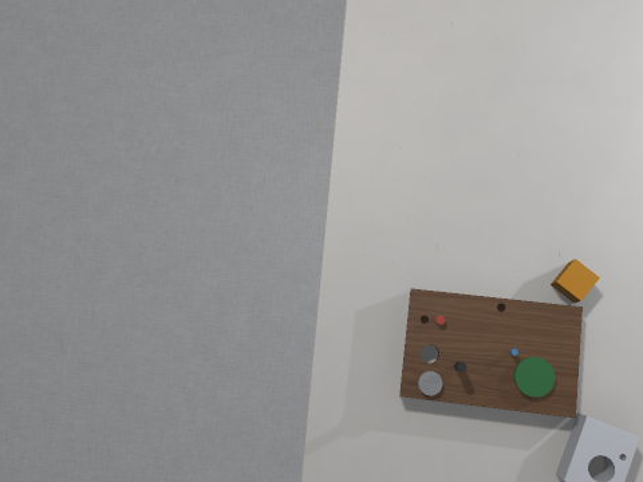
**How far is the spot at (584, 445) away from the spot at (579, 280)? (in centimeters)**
~19.0 centimeters

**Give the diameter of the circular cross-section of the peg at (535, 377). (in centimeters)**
~4.6 centimeters

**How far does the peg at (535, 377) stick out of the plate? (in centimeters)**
~1.1 centimeters

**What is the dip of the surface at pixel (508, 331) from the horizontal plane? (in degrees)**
~0 deg

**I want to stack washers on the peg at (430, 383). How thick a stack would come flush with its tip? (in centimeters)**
~1.1 centimeters

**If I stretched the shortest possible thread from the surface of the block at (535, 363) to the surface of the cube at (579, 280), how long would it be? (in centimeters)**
~0.6 centimeters

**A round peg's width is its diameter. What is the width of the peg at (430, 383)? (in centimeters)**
~2.8 centimeters

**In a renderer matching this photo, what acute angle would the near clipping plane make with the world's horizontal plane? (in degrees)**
~12 deg

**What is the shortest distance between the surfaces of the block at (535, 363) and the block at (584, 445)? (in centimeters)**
~0.8 centimeters

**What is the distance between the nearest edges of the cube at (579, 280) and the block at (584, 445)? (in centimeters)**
~13.3 centimeters

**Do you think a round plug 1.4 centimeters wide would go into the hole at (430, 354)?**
yes

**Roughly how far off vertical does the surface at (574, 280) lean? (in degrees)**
~90 deg

